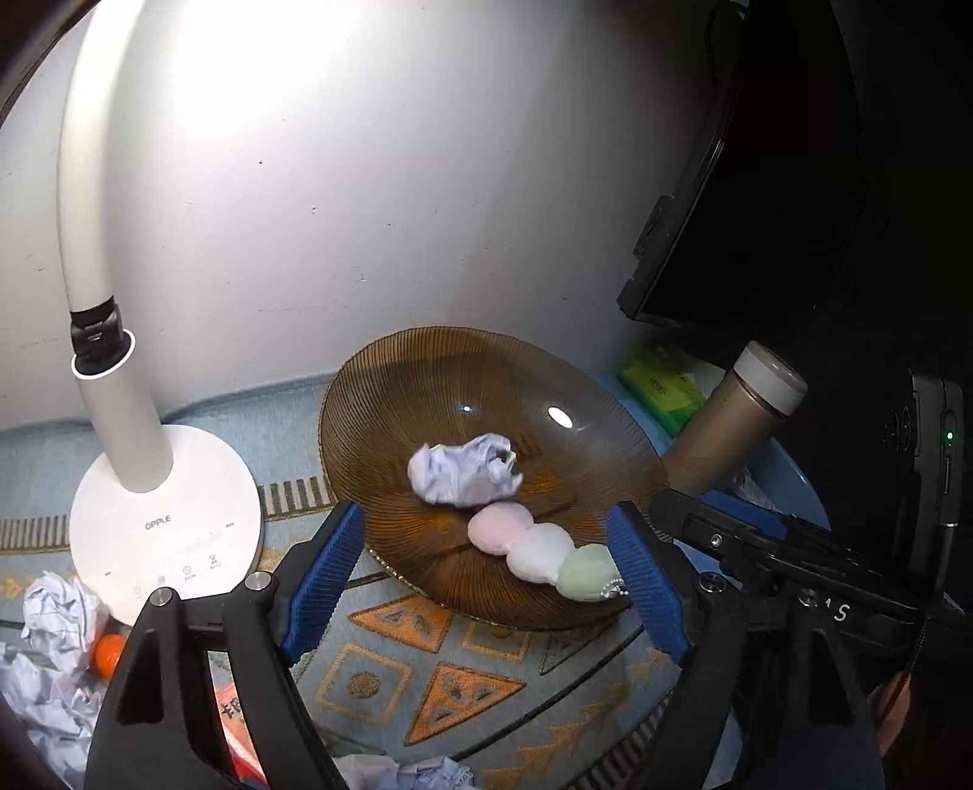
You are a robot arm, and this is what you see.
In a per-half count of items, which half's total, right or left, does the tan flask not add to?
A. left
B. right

A

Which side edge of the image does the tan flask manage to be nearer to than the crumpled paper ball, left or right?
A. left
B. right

B

